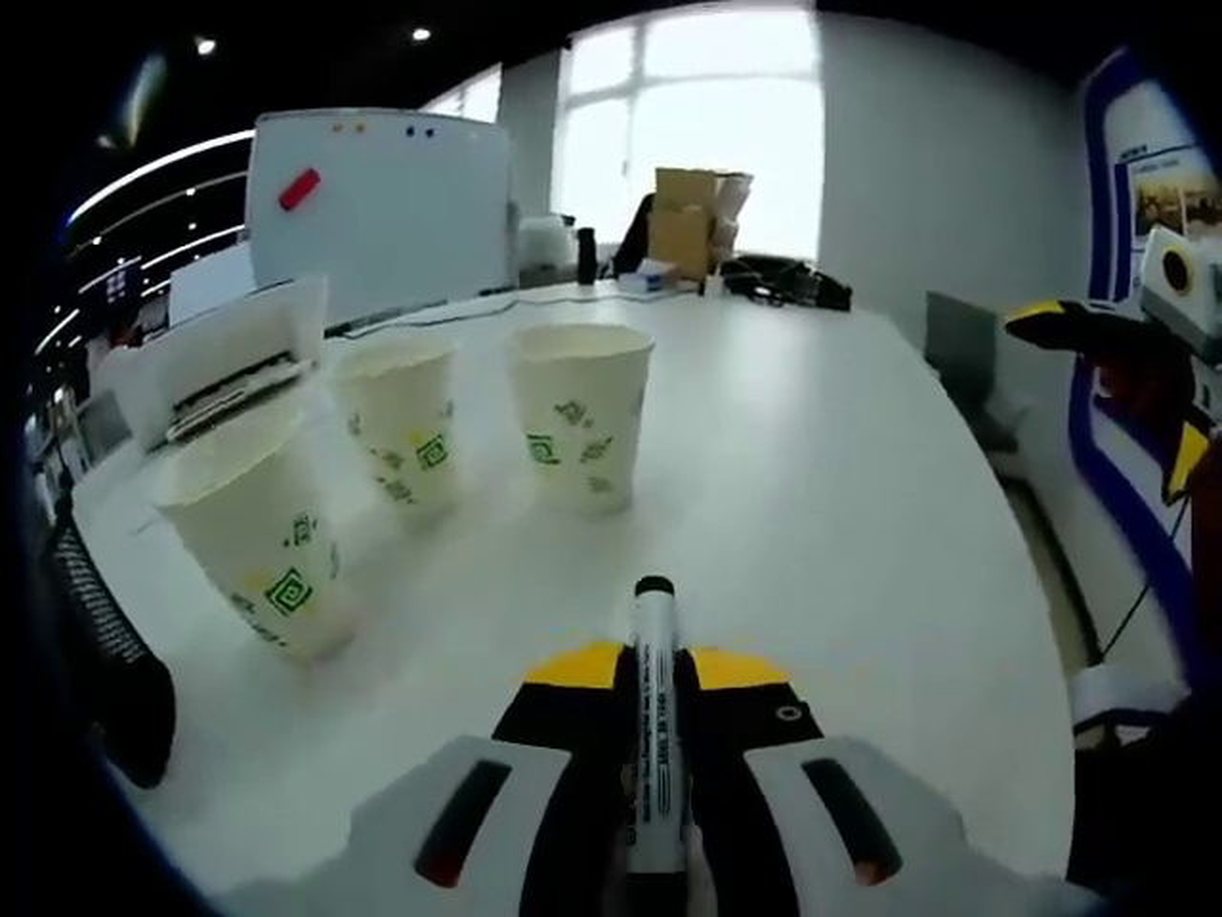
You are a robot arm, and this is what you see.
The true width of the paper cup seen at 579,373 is 5.5 centimetres.
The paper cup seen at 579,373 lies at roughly 15.5 centimetres from the camera.
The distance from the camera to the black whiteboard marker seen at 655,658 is 10.7 centimetres.
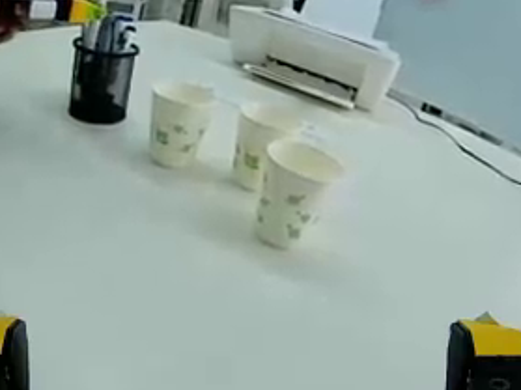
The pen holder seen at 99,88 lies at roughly 47.7 centimetres from the camera.
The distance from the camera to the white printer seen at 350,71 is 90.0 centimetres.
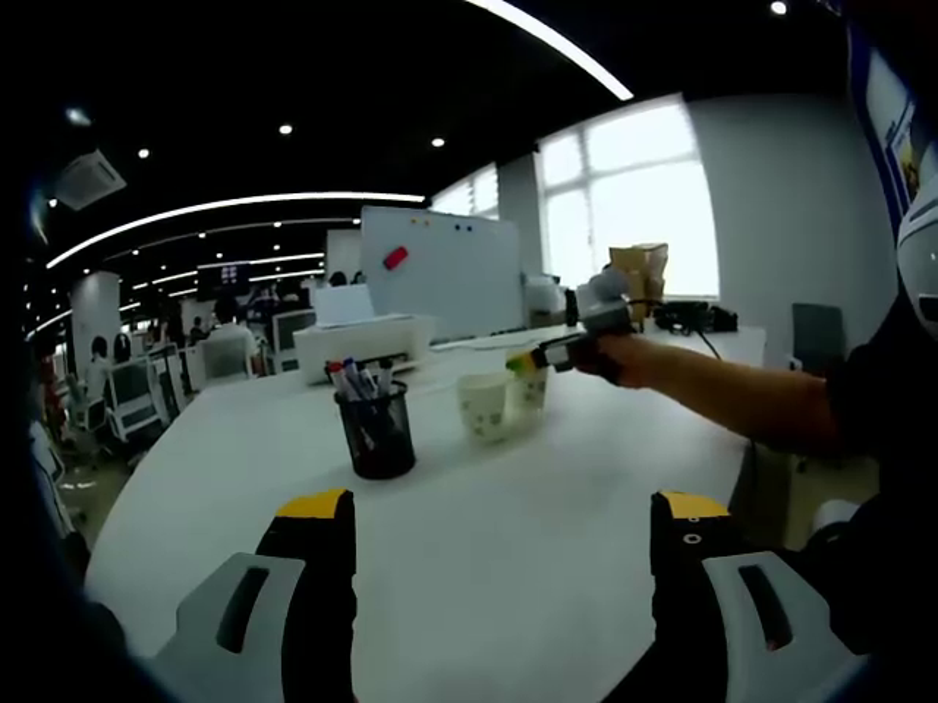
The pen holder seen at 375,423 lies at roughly 30.9 centimetres from the camera.
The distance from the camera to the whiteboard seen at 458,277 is 142.1 centimetres.
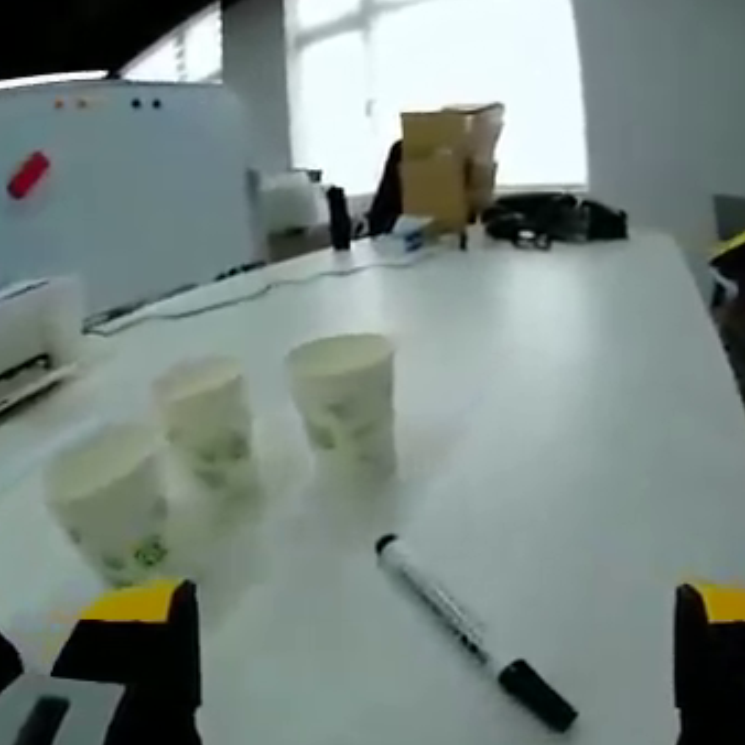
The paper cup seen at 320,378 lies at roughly 25.7 centimetres from the camera.
